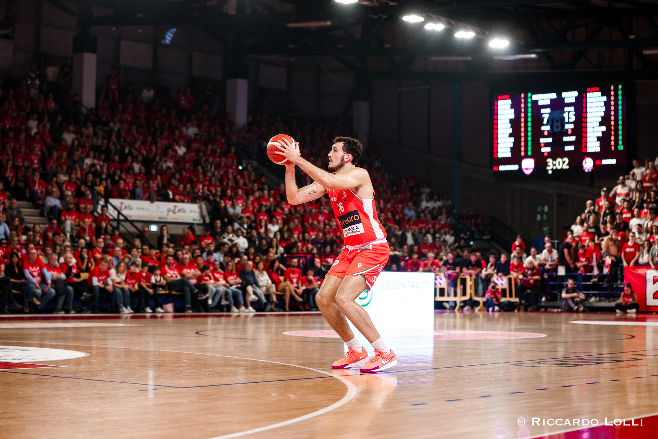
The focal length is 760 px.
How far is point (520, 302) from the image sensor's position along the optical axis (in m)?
21.1

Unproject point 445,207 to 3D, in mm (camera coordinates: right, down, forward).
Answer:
(4493, -470, 29312)

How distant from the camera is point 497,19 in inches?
1082

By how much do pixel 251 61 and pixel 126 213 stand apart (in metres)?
14.1

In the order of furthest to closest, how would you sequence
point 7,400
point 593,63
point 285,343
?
point 593,63, point 285,343, point 7,400

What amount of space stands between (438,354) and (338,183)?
2.29m

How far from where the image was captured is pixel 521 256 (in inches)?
842

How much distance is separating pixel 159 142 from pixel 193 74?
810 cm

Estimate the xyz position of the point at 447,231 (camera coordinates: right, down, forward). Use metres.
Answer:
(4.19, 0.41, 27.02)

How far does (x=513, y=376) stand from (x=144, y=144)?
18551mm

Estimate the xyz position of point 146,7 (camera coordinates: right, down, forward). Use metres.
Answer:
(-5.74, -6.64, 23.92)

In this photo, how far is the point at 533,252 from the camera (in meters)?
21.0

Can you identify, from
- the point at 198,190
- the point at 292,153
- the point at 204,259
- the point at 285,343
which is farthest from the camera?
the point at 198,190

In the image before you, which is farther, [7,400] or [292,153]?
[292,153]

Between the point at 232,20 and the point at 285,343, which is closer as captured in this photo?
the point at 285,343

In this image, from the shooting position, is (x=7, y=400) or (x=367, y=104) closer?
(x=7, y=400)

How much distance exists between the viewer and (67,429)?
3.40 meters

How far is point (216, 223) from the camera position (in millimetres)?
19641

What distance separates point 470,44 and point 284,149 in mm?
20744

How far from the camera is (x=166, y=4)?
23.5 m

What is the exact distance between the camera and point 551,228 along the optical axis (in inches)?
1097

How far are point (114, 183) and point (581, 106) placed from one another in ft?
44.3

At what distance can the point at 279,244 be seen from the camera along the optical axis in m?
20.3
